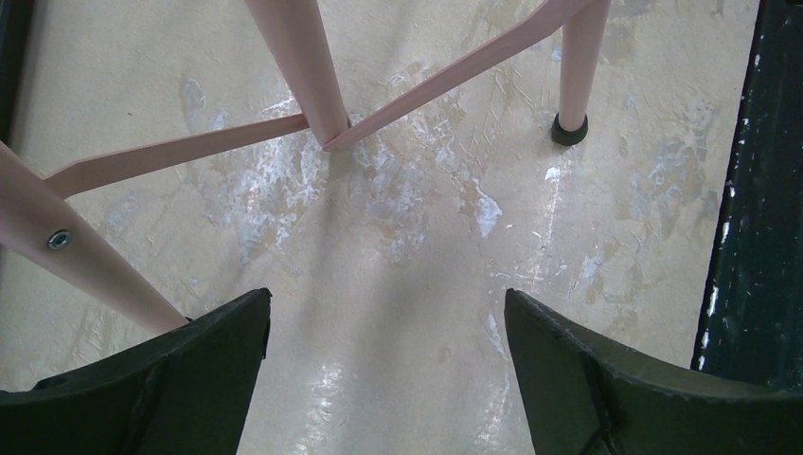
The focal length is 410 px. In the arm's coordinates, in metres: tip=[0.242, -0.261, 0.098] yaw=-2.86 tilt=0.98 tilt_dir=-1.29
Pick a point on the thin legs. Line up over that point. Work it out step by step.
Thin legs: pixel (580, 66)
Spot straight below the gripper: (391, 294)
Offset right in the image ~ 0.073 m
Offset up in the image ~ 0.086 m
Image right, in the arm's axes = (cos(yaw), sin(yaw)) = (cos(-2.86), sin(-2.86)) = (-0.961, -0.278)
Image up, in the arm's axes = (-sin(yaw), cos(yaw)) = (0.278, -0.961)
Move = offset right * image right + offset up * image up = 0.073 * (-0.961, -0.278) + 0.086 * (0.278, -0.961) = (-0.046, -0.103) m
Target = tip + move = (0.242, -0.261) + (-0.046, -0.103) = (0.196, -0.364) m
Distance to move = sqrt((-0.046)**2 + (-0.103)**2) = 0.113 m
Lined up already (within 0.02 m)? 0.113 >= 0.02, so no
